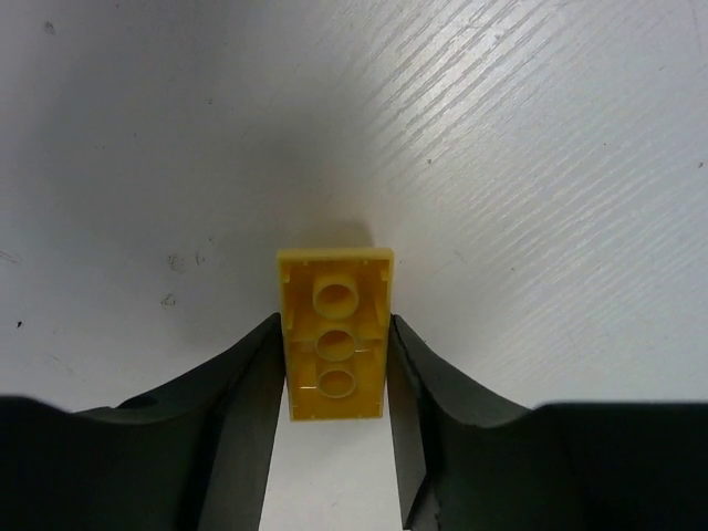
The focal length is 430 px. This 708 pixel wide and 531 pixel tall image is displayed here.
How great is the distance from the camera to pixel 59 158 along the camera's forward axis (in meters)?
0.120

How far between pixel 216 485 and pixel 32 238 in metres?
0.108

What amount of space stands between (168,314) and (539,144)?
0.132 metres

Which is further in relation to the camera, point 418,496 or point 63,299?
point 63,299

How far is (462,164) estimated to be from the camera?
0.129 metres

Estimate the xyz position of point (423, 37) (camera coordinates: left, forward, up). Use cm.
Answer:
(-1.8, 11.1, 6.1)

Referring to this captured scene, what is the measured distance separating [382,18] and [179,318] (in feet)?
0.369

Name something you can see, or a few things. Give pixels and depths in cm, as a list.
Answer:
- counter (532, 166): 13.1 cm

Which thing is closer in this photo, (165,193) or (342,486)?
(165,193)

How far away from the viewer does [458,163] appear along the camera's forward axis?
12.9cm

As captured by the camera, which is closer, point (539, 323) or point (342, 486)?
point (539, 323)

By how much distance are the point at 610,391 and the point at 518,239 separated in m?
0.093

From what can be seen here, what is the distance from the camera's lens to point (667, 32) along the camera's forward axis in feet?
0.375

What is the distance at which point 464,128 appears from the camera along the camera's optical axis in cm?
12.4

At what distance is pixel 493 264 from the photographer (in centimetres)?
14.8

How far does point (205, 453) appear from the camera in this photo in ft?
0.212

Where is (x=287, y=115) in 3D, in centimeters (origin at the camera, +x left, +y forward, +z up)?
(1.8, 11.8, 4.3)

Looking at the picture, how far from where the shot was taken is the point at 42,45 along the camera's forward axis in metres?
0.106
